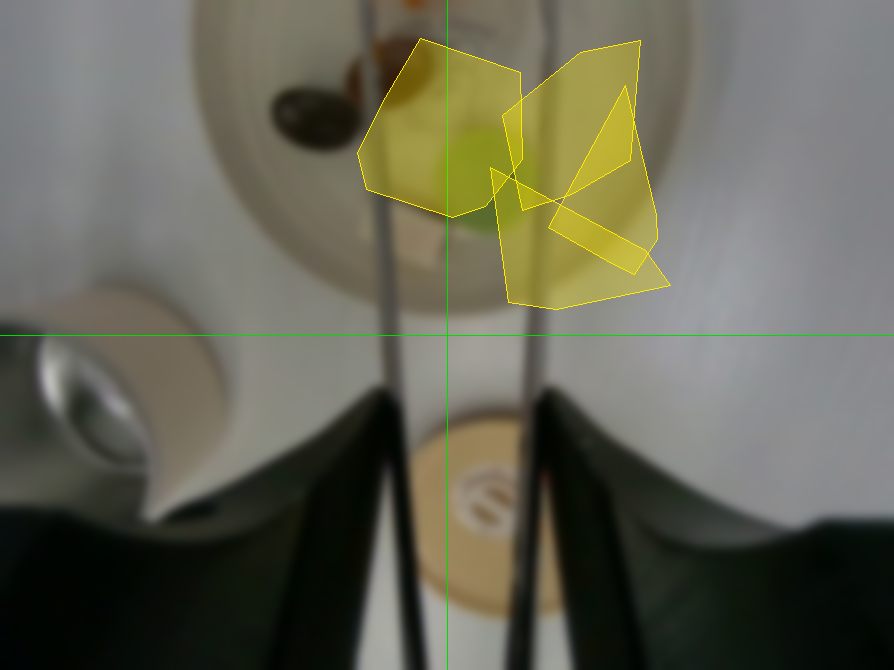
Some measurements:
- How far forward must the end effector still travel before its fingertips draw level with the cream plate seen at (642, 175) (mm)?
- approximately 111 mm
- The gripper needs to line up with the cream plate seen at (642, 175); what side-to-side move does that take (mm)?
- right 70 mm
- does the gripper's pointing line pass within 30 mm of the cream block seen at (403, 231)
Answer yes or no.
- no
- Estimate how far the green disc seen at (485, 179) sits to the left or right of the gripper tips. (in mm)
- right 8 mm
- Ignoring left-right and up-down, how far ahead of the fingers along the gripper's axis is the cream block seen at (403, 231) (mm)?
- approximately 107 mm
